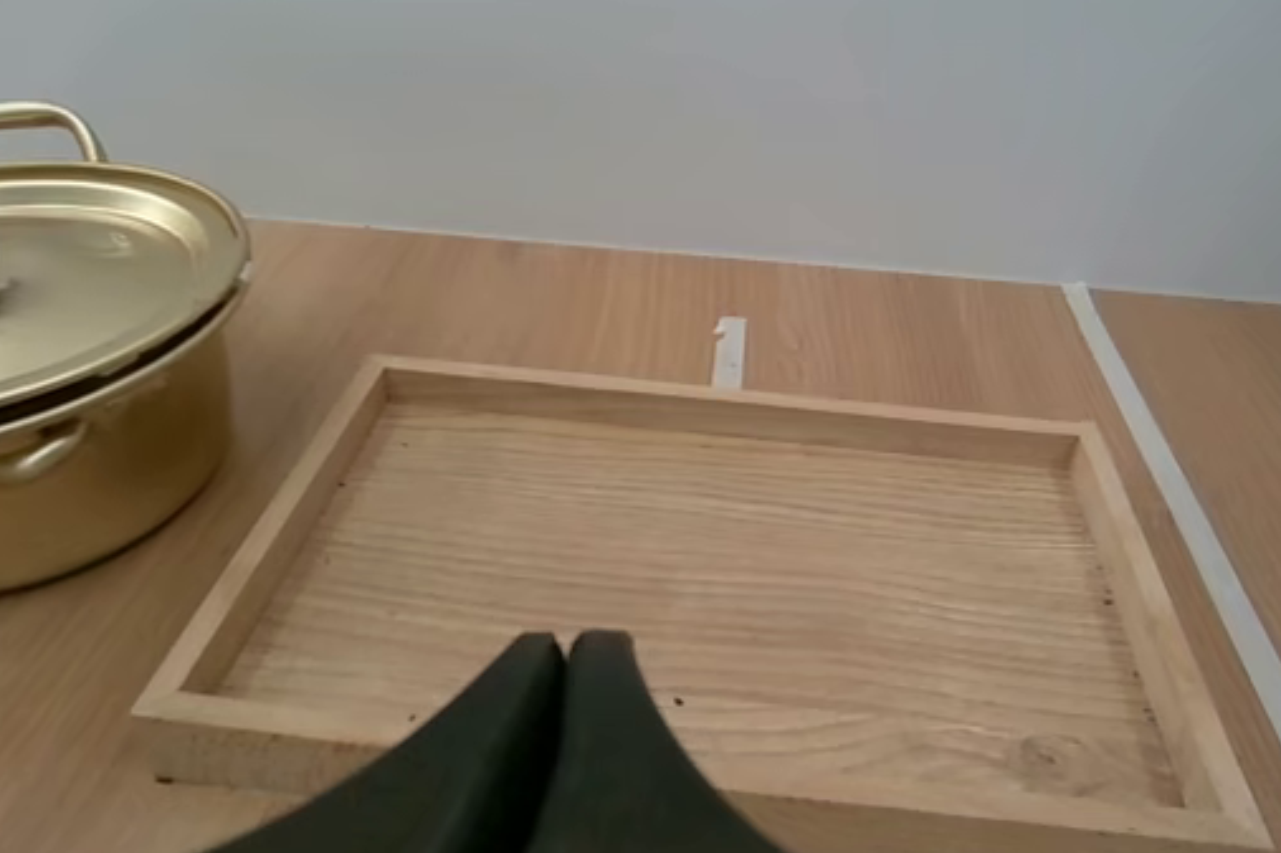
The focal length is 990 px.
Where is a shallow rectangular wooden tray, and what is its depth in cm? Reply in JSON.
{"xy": [702, 555], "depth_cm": 30.1}
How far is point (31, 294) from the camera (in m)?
0.28
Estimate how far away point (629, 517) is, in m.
0.31
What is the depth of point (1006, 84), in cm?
42.4
